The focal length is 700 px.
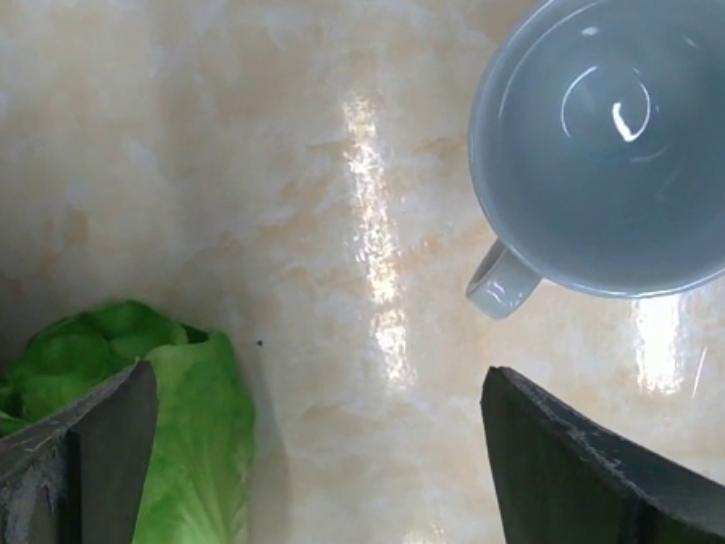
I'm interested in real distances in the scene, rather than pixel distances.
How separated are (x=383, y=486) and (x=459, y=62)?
0.201 metres

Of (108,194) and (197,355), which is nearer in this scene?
(197,355)

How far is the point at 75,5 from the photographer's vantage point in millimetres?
299

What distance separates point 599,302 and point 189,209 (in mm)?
184

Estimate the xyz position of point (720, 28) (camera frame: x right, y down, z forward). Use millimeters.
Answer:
(93, -63, 185)

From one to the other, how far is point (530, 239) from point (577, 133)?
0.078m

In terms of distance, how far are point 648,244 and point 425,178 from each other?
11.0 cm

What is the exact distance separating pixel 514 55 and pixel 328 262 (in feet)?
0.493

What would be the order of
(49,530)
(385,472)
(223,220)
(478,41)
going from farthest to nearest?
(385,472) → (223,220) → (478,41) → (49,530)

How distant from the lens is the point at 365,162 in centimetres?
29.5

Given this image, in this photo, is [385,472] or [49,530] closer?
[49,530]

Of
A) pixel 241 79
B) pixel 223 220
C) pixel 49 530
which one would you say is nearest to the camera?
pixel 49 530

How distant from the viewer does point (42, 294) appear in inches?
13.73

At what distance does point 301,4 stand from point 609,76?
0.400 ft

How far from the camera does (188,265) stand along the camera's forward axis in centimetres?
32.7

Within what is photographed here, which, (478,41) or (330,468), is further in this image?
(330,468)

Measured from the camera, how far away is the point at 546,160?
0.234 meters

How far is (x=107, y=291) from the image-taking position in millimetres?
341

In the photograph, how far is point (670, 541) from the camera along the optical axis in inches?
2.71

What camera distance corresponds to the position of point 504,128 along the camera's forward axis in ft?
0.643

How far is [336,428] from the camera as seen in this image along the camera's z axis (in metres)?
0.338

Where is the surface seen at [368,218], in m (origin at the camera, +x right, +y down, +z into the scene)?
(0.002, -0.023, 0.302)

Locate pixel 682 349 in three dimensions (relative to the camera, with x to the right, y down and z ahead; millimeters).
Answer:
(132, 32, 292)
